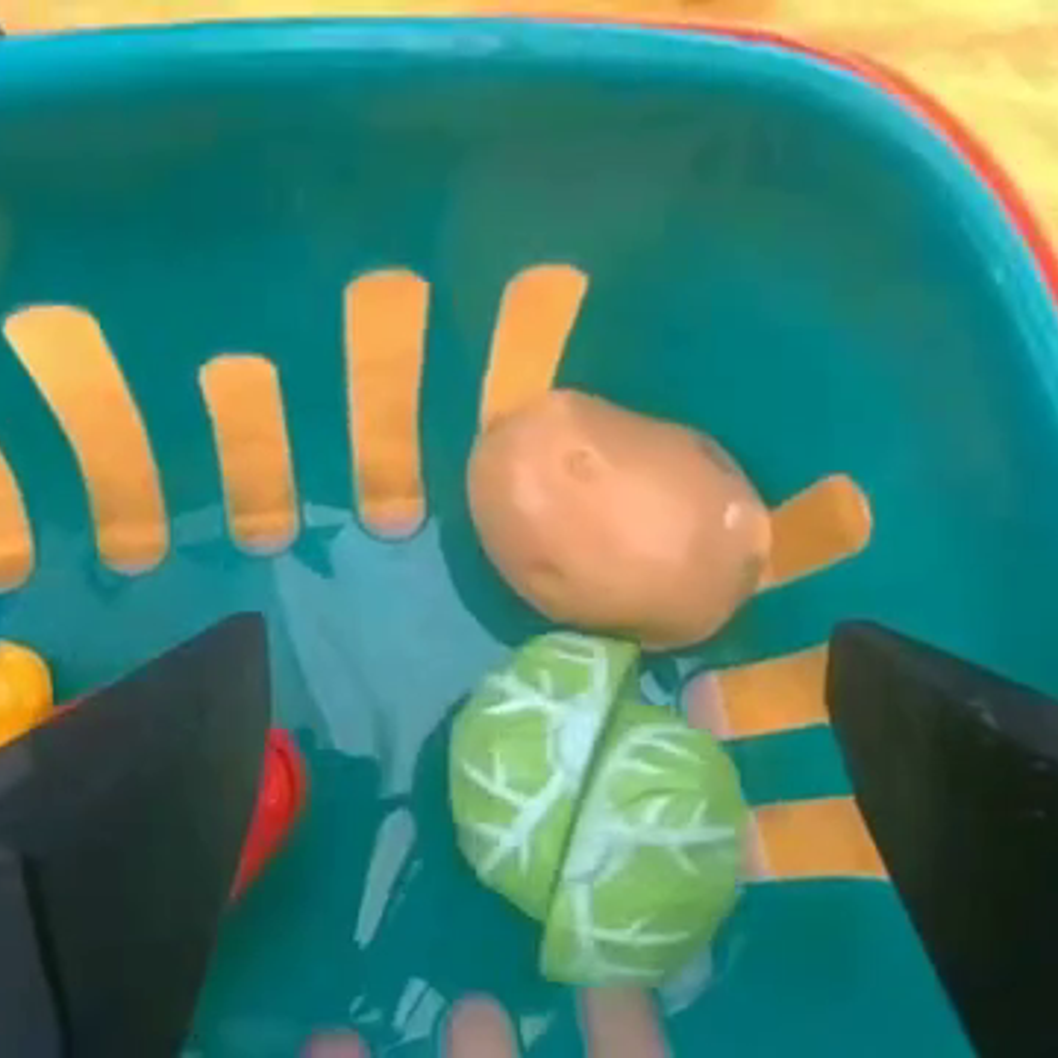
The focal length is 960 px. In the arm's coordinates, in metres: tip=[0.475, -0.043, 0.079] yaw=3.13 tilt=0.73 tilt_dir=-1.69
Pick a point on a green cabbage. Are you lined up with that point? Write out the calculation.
Green cabbage: at (601, 809)
Spot straight below the gripper: (477, 763)
Error right in the picture: about 0.020 m
Error up in the picture: about -0.008 m
Picture right, in the arm's axes = (cos(yaw), sin(yaw)) = (cos(3.13), sin(3.13)) = (-1.000, 0.012)
Picture up, in the arm's axes = (-sin(yaw), cos(yaw)) = (-0.012, -1.000)
Move = error right * picture right + error up * picture up = 0.020 * (-1.000, 0.012) + (-0.008) * (-0.012, -1.000) = (-0.020, 0.008) m
Goal = tip + move = (0.475, -0.043) + (-0.020, 0.008) = (0.455, -0.035) m
Length of the move = sqrt((-0.020)^2 + 0.008^2) = 0.022 m
Lined up (within 0.02 m)? 0.022 >= 0.02, so no
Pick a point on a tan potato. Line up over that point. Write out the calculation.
Tan potato: at (615, 521)
Spot straight below the gripper: (477, 763)
Error right in the picture: about 0.024 m
Error up in the picture: about 0.041 m
Picture right, in the arm's axes = (cos(yaw), sin(yaw)) = (cos(3.13), sin(3.13)) = (-1.000, 0.012)
Picture up, in the arm's axes = (-sin(yaw), cos(yaw)) = (-0.012, -1.000)
Move = error right * picture right + error up * picture up = 0.024 * (-1.000, 0.012) + 0.041 * (-0.012, -1.000) = (-0.024, -0.041) m
Goal = tip + move = (0.475, -0.043) + (-0.024, -0.041) = (0.451, -0.084) m
Length of the move = sqrt((-0.024)^2 + (-0.041)^2) = 0.048 m
Lined up before moving (within 0.02 m)? 0.048 >= 0.02, so no
